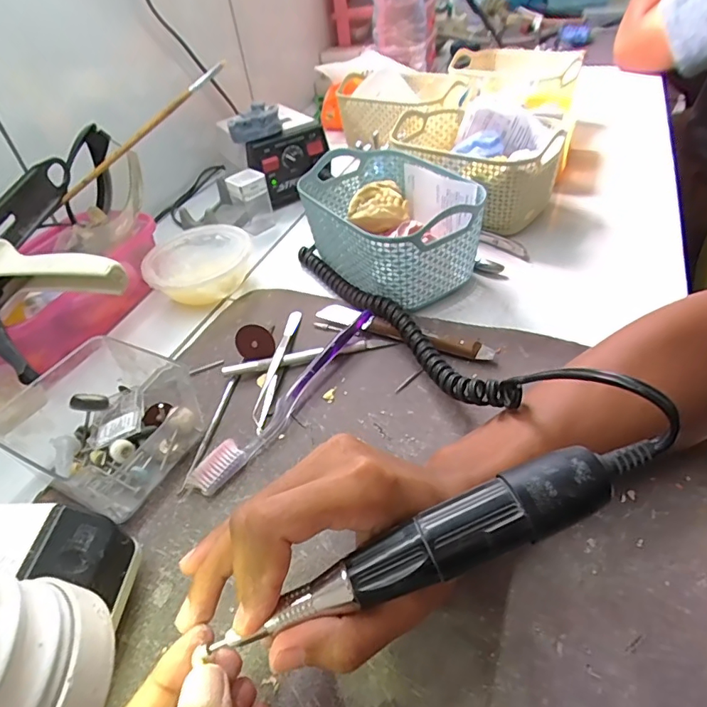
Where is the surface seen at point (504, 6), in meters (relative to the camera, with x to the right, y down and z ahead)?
(0.319, -0.732, 1.032)

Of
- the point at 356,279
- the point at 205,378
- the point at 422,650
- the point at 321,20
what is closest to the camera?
the point at 422,650

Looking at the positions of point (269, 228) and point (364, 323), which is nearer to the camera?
point (364, 323)

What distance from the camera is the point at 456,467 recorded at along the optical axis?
10.29 inches

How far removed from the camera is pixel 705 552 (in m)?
0.254

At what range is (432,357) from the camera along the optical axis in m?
0.351

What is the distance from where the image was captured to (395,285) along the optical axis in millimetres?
402

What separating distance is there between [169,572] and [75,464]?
10.8cm

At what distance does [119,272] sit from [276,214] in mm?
254

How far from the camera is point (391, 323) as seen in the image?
39.2 centimetres

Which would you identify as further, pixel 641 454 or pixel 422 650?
pixel 422 650

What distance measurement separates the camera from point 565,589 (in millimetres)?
250

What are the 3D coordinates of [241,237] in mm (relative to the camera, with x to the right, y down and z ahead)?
(-110, -113, 478)

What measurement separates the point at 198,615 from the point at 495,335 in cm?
28.6

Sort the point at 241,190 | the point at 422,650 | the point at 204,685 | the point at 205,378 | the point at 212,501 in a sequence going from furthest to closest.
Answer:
the point at 241,190 → the point at 205,378 → the point at 212,501 → the point at 422,650 → the point at 204,685

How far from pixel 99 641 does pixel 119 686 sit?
12.7 centimetres

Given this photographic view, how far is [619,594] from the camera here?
24.6cm

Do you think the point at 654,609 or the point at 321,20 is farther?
the point at 321,20

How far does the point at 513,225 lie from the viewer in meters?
0.488

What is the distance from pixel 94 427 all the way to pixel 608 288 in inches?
18.71

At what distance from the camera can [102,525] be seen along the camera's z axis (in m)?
0.247

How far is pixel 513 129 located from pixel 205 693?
54.2cm

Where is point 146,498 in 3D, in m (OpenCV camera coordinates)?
(-0.133, 0.094, 0.316)
